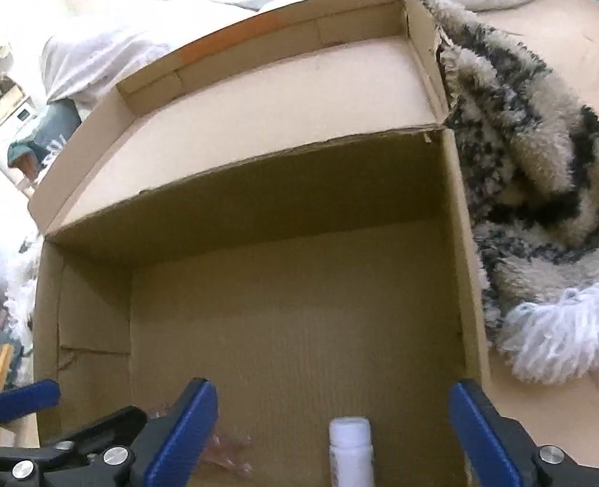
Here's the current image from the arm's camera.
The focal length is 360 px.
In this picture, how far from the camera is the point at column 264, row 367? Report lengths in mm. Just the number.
235
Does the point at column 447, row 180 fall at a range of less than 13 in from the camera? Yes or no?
yes
